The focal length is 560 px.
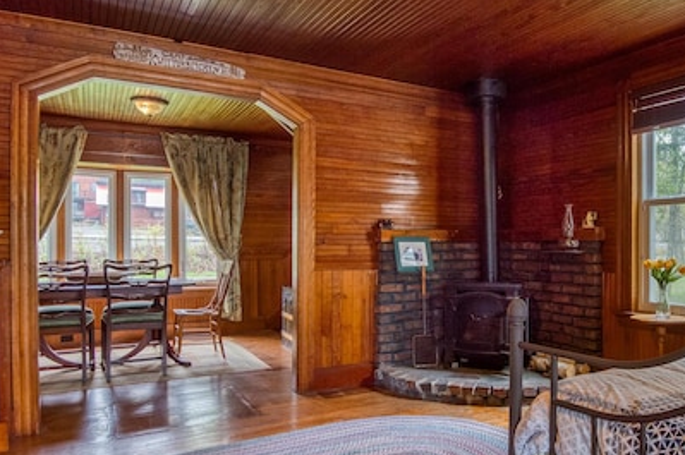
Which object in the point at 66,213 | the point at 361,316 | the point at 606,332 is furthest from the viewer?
the point at 66,213

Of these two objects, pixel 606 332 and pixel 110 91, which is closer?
pixel 606 332

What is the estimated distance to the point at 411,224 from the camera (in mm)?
4817

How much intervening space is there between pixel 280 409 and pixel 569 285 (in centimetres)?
237

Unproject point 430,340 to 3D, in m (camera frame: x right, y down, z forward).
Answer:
(0.74, 0.95, 4.60)

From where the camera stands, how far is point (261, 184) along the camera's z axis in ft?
25.3

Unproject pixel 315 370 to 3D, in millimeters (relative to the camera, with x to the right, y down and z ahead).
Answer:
(-204, 1135, 4463)

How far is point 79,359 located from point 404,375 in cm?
347

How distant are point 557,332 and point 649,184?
53.6 inches

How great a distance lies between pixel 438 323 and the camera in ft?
15.4

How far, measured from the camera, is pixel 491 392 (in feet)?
12.4

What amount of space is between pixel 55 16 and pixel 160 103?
5.88 feet

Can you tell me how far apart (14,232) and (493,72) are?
3.49 metres

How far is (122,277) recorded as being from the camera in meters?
5.67

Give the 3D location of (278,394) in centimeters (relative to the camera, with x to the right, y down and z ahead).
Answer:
(-48, 130, 439)

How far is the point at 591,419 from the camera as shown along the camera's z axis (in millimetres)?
1477

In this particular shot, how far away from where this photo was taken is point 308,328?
14.6 ft

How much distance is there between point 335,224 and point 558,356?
10.2 ft

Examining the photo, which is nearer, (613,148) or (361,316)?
(613,148)

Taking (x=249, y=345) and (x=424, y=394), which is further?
(x=249, y=345)

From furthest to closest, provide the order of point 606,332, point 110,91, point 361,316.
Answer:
point 110,91, point 361,316, point 606,332

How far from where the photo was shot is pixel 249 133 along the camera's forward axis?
750 cm

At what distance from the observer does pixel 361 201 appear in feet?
15.3
